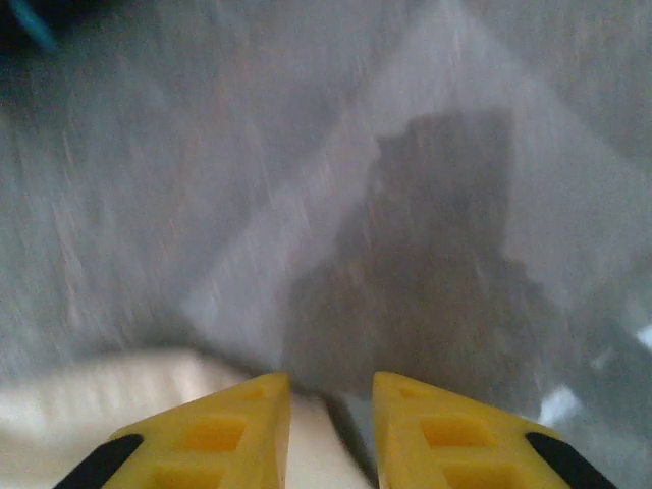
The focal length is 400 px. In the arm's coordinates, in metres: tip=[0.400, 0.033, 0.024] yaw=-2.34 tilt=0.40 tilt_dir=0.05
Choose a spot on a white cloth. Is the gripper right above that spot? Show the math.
White cloth: at (122, 408)
Where the gripper would land: (339, 377)
Error right in the picture ≈ -0.067 m
Error up in the picture ≈ -0.019 m
Picture right, in the arm's axes = (cos(yaw), sin(yaw)) = (cos(-2.34), sin(-2.34)) = (-0.696, -0.718)
Picture up, in the arm's axes = (-sin(yaw), cos(yaw)) = (0.718, -0.696)
Move = error right × picture right + error up × picture up = -0.067 × (-0.696, -0.718) + (-0.019) × (0.718, -0.696) = (0.033, 0.061) m
New position = tip + move = (0.400, 0.033) + (0.033, 0.061) = (0.433, 0.094) m
Length of the move = √(0.033² + 0.061²) = 0.069 m
Lined up (within 0.02 m)? 0.069 ≥ 0.02, so no
